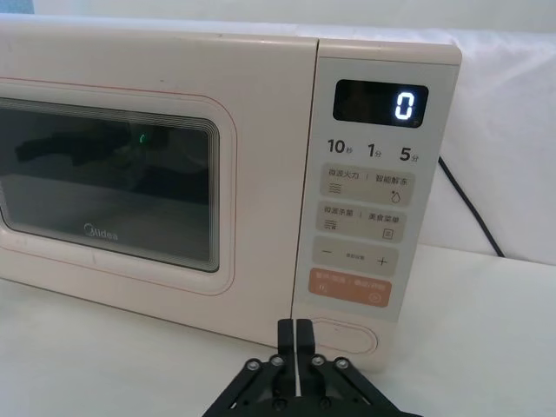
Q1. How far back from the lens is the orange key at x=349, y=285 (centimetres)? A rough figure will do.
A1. approximately 25 cm

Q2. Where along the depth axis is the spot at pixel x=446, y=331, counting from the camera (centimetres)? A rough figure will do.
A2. approximately 34 cm

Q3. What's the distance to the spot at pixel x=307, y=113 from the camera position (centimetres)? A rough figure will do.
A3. approximately 21 cm

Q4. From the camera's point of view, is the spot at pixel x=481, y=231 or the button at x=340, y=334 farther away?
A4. the spot at pixel x=481, y=231

